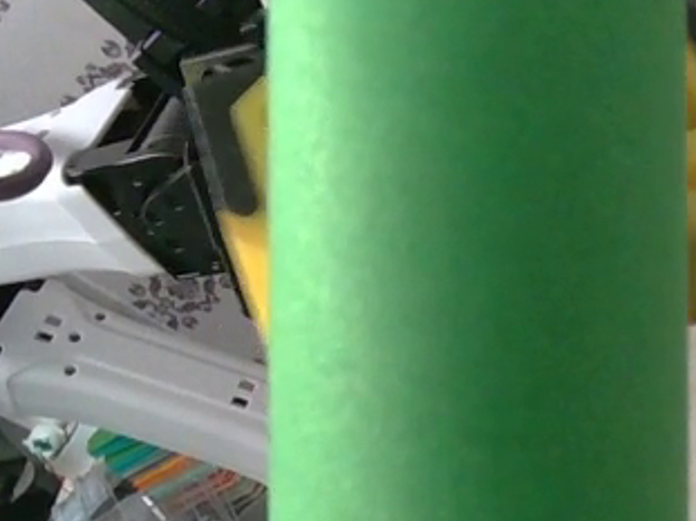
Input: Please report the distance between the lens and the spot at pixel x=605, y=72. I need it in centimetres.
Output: 5.2
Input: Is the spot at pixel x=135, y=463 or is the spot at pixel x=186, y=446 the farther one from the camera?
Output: spot at pixel x=135, y=463
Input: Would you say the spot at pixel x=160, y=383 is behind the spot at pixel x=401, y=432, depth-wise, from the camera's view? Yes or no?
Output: yes
